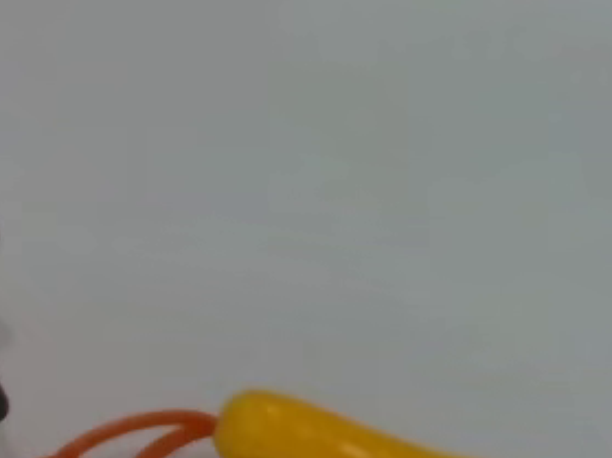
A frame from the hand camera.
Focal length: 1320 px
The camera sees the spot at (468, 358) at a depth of 0.34 m.
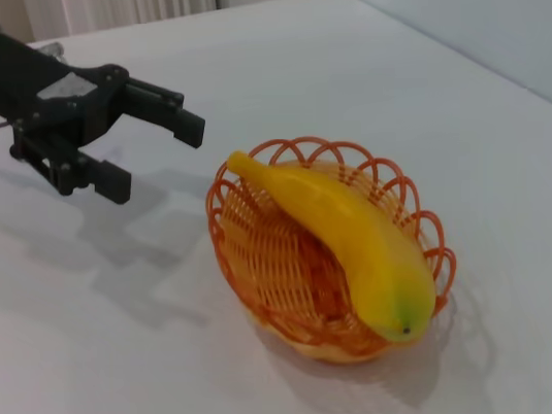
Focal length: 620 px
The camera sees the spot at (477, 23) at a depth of 0.60 m.
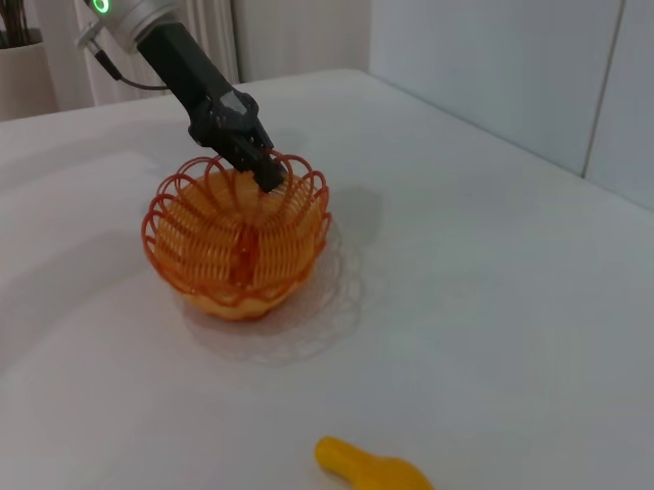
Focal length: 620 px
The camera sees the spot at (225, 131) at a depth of 0.41 m.
